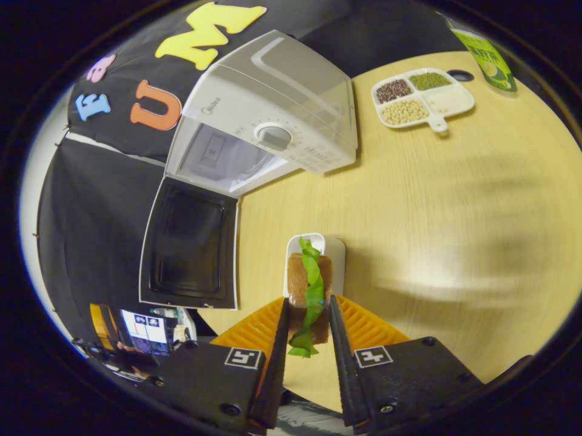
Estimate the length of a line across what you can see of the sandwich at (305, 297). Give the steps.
True span ≈ 3.0 cm
Opposite edges: (288, 297), (330, 297)
Apparent span = 330 - 288 = 42 px
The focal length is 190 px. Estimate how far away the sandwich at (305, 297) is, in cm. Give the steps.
Depth = focal length · true span / apparent span = 190 · 3.0 / 42 = 13.6 cm
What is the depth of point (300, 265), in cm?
14.0
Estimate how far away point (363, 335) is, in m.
0.084
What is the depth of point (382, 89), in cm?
24.7
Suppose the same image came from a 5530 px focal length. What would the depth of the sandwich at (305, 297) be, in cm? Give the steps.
Depth = focal length · true span / apparent span = 5530 · 3.0 / 42 = 395.0 cm
